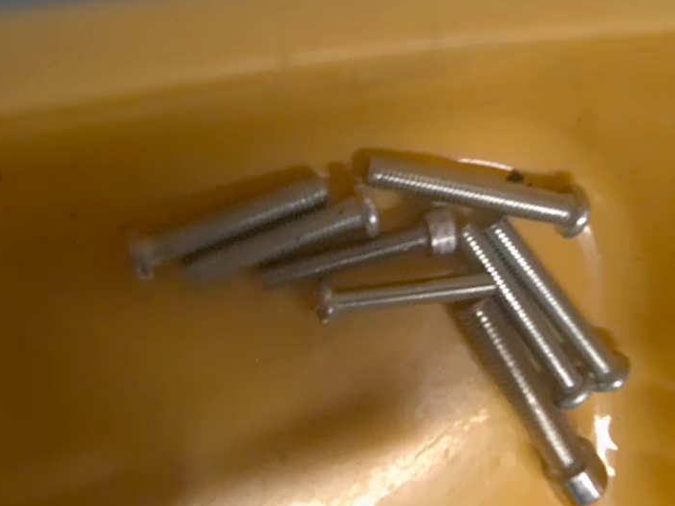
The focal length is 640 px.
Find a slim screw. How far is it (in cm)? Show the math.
Pixel: (602, 362)
Opposite edges: (501, 219), (619, 386)
Size in the image = √((619 − 501)² + (386 − 219)²) = 204 px
Actual size ≈ 4.3 cm
Depth = focal length × actual size / size in the image = 640 × 4.3 / 204 = 13.5 cm
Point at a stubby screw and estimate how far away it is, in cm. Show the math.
Pixel: (296, 198)
Opposite edges: (131, 259), (328, 197)
Size in the image = √((328 − 131)² + (259 − 197)²) = 207 px
Actual size ≈ 3.3 cm
Depth = focal length × actual size / size in the image = 640 × 3.3 / 207 = 10.2 cm
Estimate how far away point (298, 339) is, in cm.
11.6
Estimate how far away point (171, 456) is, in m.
0.113
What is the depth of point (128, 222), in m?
0.104
